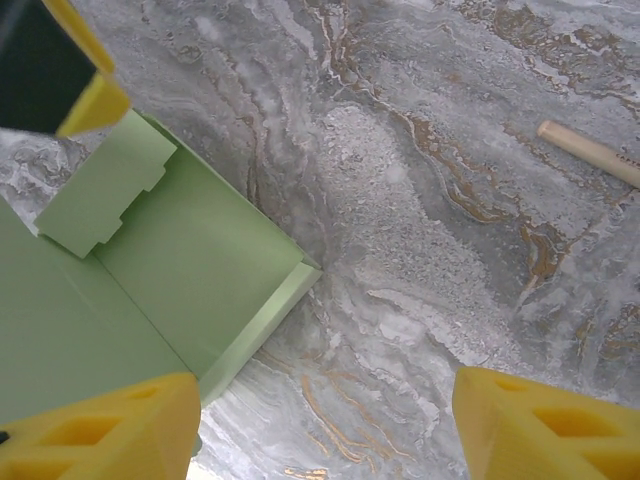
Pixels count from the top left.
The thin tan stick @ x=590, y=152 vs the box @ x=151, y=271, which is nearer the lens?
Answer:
The thin tan stick.
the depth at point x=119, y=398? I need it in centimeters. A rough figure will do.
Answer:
8 centimeters.
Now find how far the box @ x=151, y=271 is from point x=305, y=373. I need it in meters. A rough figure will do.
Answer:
0.13 meters.
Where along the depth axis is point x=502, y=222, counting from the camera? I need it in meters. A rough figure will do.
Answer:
0.22 meters.
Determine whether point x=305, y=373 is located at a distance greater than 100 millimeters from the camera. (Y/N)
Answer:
Y.
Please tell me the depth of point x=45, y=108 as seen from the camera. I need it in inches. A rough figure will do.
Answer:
6 inches.
